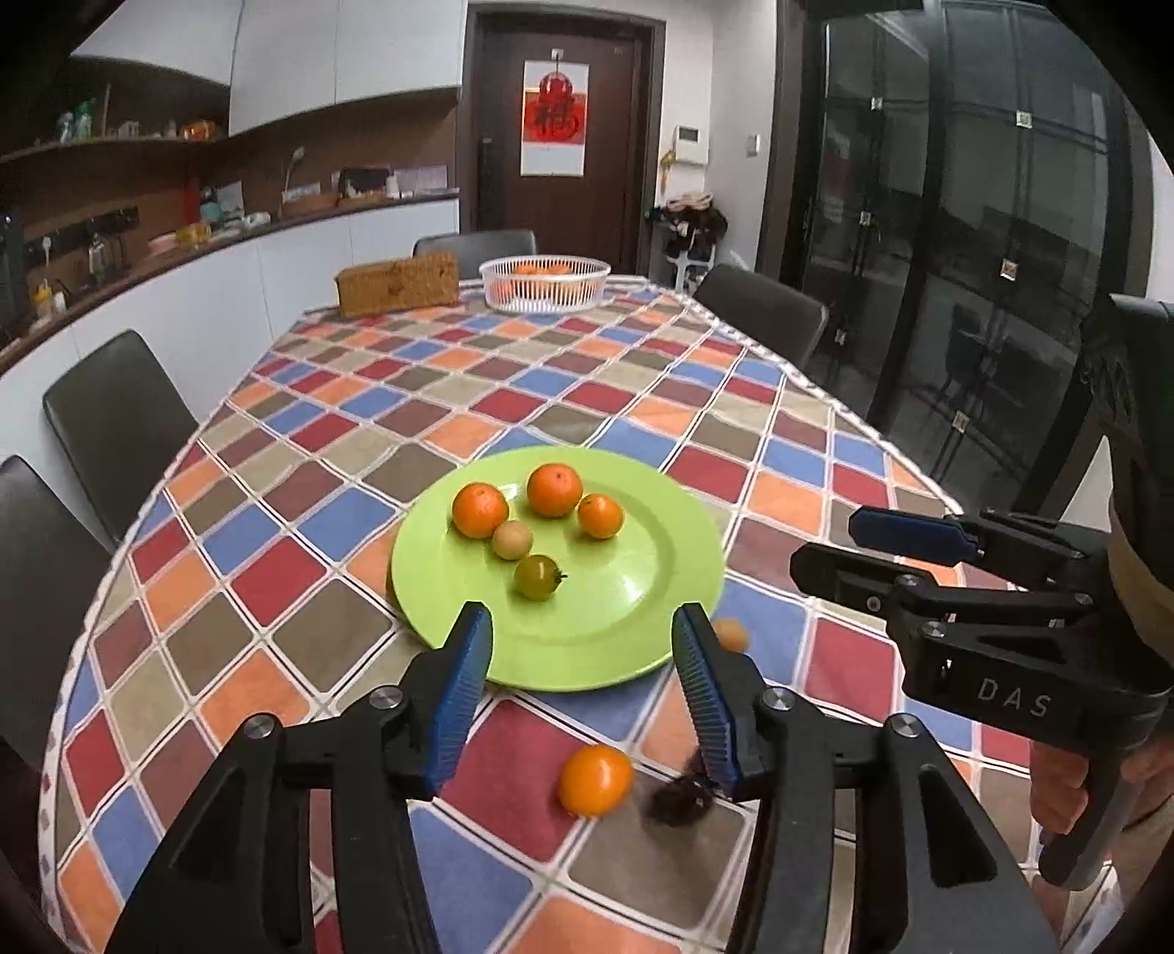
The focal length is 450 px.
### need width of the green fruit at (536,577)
About 2.6 cm.

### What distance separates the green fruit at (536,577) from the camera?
About 25.5 cm.

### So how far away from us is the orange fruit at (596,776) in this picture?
About 16.5 cm.

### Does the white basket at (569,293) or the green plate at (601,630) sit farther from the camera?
The white basket.

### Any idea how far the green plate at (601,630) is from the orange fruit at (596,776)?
About 9.4 cm.

